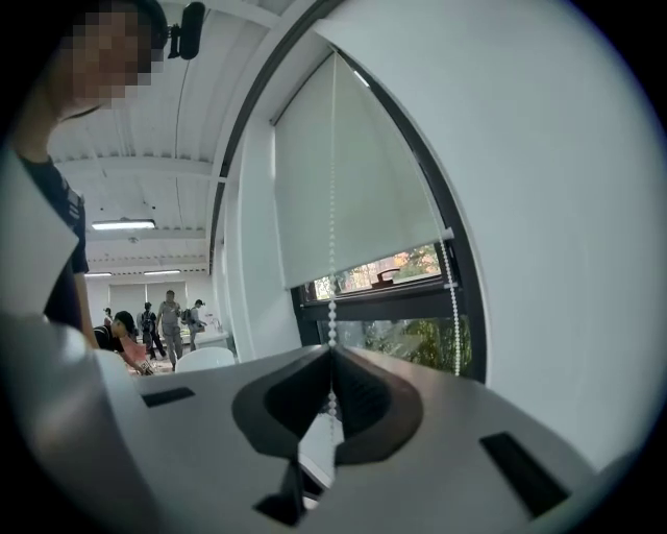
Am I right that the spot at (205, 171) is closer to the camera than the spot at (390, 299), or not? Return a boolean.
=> false
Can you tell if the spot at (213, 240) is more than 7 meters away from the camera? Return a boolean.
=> false
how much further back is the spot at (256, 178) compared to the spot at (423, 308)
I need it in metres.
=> 0.42 meters, approximately.
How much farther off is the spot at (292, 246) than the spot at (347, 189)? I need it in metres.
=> The gap is 0.24 meters.
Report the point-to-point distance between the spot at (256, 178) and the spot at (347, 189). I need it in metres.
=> Straight line: 0.65 meters.
